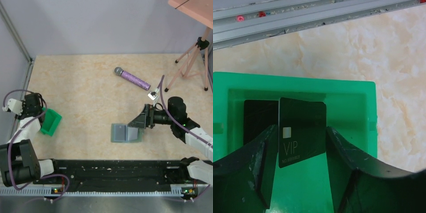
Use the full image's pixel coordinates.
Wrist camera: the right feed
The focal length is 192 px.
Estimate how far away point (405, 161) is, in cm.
25.2
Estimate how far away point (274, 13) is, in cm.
24.3
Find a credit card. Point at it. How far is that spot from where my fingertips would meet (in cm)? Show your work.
Where the fingertips would meet: pixel (300, 131), depth ≈ 14.9 cm
Credit card: pixel (302, 133), depth ≈ 15.0 cm
Forward = object depth - fingertip depth = 15.0 - 14.9 = 0.1 cm
Right of the fingertips ≈ 0.2 cm
Down from the fingertips ≈ 0.2 cm
Total distance = sqrt(forward^2 + right^2 + down^2) = sqrt(0.1^2 + 0.2^2 + 0.2^2) = 0.3 cm
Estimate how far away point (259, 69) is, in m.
0.203
